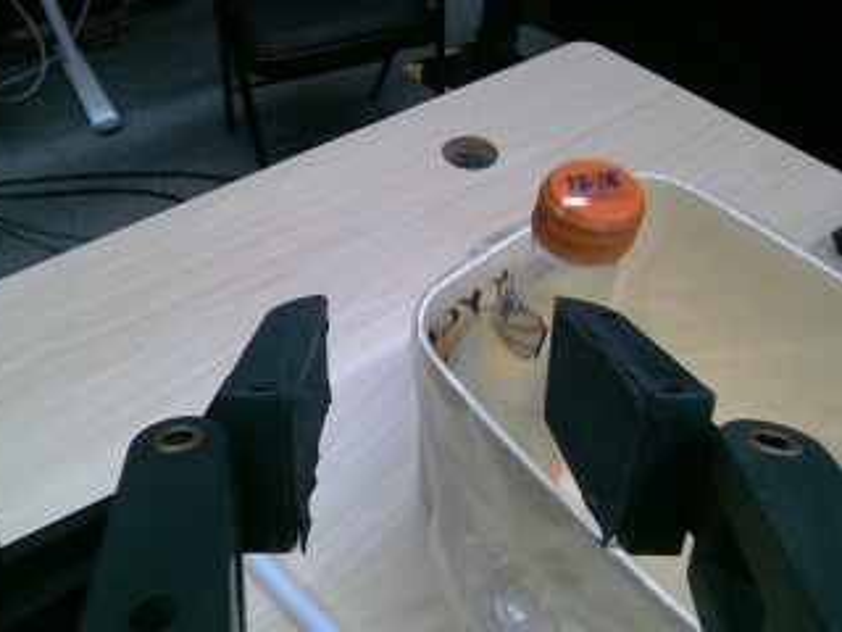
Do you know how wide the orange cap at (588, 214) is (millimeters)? 29
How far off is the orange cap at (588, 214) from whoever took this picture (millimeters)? 156
